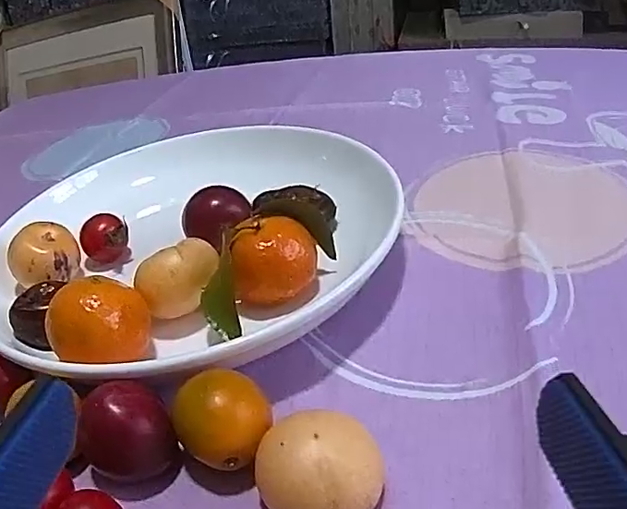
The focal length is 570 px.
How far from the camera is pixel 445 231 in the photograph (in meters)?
0.333

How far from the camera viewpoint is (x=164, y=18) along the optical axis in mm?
1312

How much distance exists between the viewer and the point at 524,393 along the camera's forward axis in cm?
22.1

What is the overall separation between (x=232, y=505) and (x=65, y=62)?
150.7 cm

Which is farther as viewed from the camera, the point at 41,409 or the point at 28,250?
the point at 28,250

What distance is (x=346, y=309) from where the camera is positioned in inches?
11.22

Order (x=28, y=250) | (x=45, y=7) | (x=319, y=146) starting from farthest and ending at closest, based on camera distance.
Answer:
(x=45, y=7)
(x=319, y=146)
(x=28, y=250)

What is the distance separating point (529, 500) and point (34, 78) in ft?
5.396

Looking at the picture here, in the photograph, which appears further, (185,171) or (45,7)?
(45,7)

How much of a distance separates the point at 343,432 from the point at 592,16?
1388 millimetres

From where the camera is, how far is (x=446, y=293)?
0.285 meters

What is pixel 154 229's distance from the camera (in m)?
0.367

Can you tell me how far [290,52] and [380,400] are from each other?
131.9 centimetres

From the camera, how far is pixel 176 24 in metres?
1.334

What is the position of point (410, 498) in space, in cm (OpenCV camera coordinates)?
(3.5, 8.8, 19.0)

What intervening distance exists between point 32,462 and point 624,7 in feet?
4.981

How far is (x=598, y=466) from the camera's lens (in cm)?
8.2

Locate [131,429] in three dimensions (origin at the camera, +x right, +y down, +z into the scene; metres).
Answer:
(-0.066, 0.064, 0.194)

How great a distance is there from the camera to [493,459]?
197 millimetres

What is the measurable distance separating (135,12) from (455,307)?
52.94 inches

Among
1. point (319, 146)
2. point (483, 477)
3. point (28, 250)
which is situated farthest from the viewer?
point (319, 146)

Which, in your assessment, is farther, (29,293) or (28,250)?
(28,250)

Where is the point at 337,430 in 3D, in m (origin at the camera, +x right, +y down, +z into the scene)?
(0.008, 0.060, 0.186)
